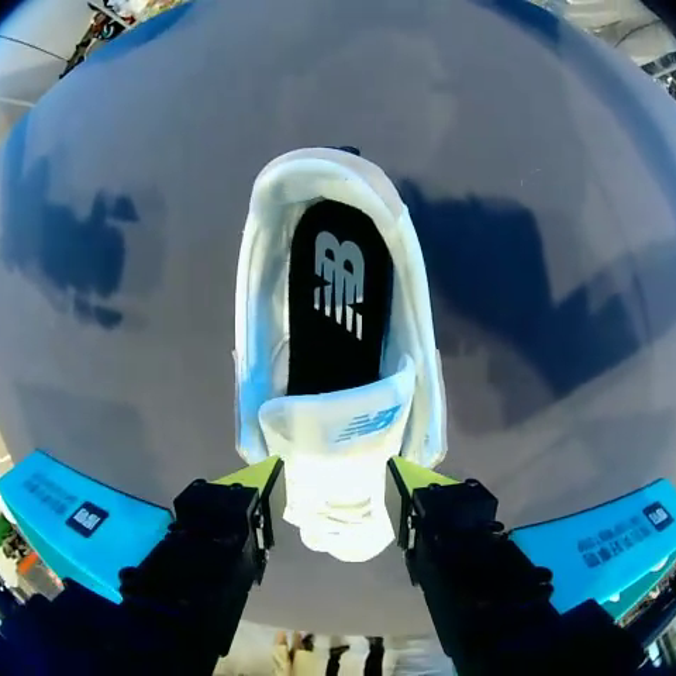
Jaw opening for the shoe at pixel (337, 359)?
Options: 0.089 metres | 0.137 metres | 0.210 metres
0.089 metres
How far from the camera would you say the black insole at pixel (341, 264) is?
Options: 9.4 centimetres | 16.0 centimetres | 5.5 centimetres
16.0 centimetres
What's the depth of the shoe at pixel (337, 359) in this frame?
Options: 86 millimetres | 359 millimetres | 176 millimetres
176 millimetres
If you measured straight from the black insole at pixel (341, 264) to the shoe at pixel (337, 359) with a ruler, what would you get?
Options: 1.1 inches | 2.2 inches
2.2 inches
